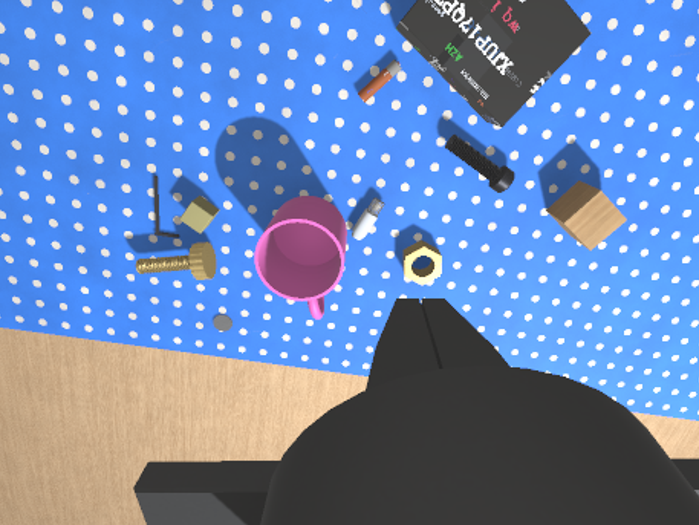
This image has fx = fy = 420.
Input: Find the distance between the bolt at (482, 164) and the camera. Use centimeters. Just the number.
Output: 39.1
Input: I need to know if the block at (199, 215) is closer than 80 centimetres to the camera.
Output: yep
Input: Along the optical axis, what's the offset from the box at (494, 42) to the point at (529, 152)? Use centimeters. Just the number.
Output: 8.1
Input: What depth does the camera see the mug at (303, 251) at? Use centimeters. Just the number.
Output: 44.9
Input: the nut at (427, 271) or the battery at (380, 80) nearer to camera
Output: battery
Input: Could you estimate how far the point at (410, 233) is from the camera? Use centimeters. Just the number.
Output: 44.1
Input: Which object lies further away from the lens, the cube at (586, 215) or the point at (77, 492)?
Output: point at (77, 492)
Input: Quick one: depth of the point at (178, 441)? Use centimeters. Just the number.
Output: 155.4
